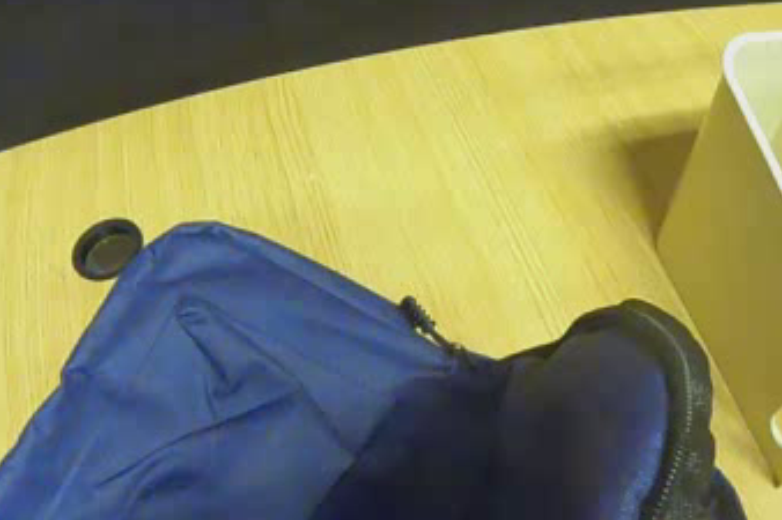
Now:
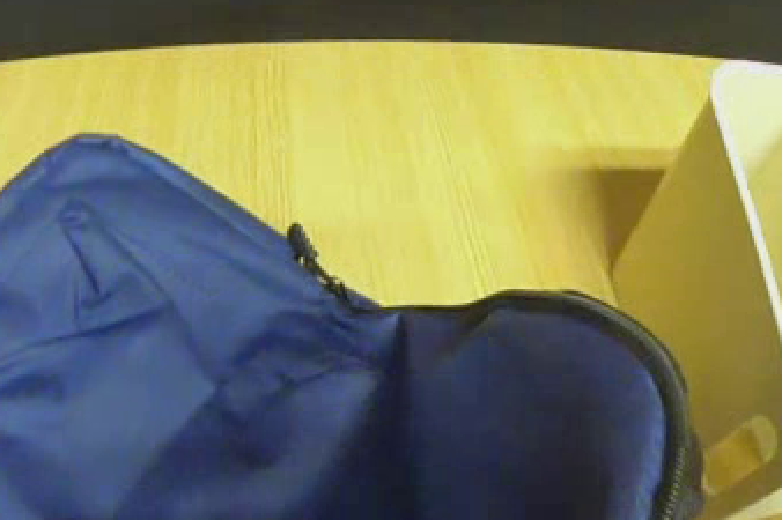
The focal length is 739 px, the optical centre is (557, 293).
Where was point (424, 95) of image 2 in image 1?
[439, 100]
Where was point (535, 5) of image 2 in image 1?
out of view
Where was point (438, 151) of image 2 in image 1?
[466, 154]
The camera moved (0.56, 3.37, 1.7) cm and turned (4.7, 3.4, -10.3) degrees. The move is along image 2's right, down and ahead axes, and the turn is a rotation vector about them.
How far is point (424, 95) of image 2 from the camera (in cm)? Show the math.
Same point in image 1: (439, 100)
Lens distortion: too large to triangulate
Estimated depth ≈ 59.8 cm
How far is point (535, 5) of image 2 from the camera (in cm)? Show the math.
Same point in image 1: out of view, so can't triangulate
Estimated depth ≈ 60.8 cm
